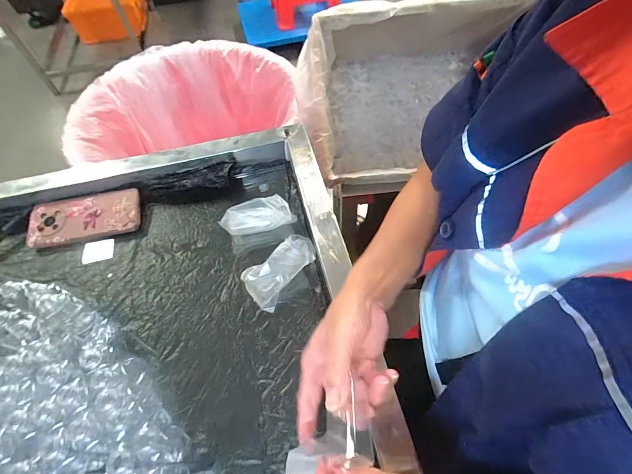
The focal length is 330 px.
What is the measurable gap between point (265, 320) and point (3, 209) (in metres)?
0.463

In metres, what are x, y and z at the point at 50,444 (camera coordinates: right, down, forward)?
(-0.247, 0.192, 0.308)

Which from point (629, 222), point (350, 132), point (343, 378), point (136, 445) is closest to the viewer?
point (629, 222)

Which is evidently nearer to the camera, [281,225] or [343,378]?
[343,378]

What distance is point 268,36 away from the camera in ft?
6.969

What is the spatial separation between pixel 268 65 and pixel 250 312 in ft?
2.424

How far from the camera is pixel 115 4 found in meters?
2.062

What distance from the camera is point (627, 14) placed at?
16.8 cm

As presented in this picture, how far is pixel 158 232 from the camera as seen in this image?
51.9cm

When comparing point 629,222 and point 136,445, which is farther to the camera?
point 136,445

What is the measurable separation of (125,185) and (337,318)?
434 mm

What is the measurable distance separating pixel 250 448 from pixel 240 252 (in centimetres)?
25.1

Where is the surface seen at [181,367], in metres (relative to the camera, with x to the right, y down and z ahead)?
(-0.168, 0.162, 0.412)

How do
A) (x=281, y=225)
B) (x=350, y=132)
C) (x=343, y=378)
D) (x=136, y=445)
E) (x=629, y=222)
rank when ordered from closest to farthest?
(x=629, y=222)
(x=343, y=378)
(x=136, y=445)
(x=281, y=225)
(x=350, y=132)

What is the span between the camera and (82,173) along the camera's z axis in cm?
53.6

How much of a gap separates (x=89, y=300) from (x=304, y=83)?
1.951ft

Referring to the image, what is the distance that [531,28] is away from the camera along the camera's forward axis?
23.3 cm

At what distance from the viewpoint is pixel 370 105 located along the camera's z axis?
918 millimetres

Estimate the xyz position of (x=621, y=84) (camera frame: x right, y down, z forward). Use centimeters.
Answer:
(15.9, -7.9, 17.3)

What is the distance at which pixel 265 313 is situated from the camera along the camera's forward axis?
44.4 centimetres

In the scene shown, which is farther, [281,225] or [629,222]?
[281,225]

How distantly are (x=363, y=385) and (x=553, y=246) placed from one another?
194 millimetres

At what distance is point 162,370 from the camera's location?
407mm
